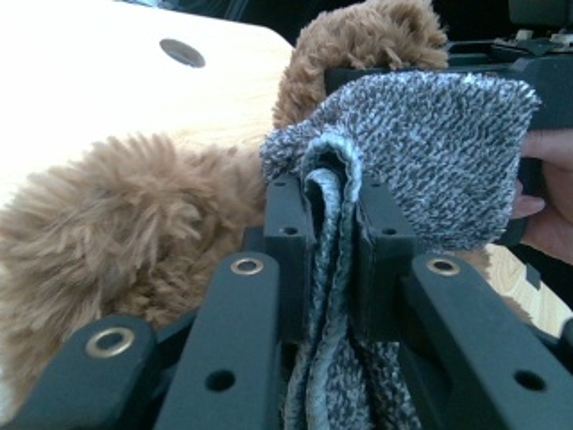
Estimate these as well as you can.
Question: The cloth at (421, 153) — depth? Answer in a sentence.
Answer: The depth is 117 mm.

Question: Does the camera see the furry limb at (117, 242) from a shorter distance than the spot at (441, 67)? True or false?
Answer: True

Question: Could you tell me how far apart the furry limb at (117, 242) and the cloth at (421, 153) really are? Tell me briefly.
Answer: roughly 94 mm

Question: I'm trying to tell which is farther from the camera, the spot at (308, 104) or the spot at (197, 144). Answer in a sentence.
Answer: It would be the spot at (197, 144).

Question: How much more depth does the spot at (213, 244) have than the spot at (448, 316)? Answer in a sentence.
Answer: The spot at (213, 244) sits 67 mm further back.

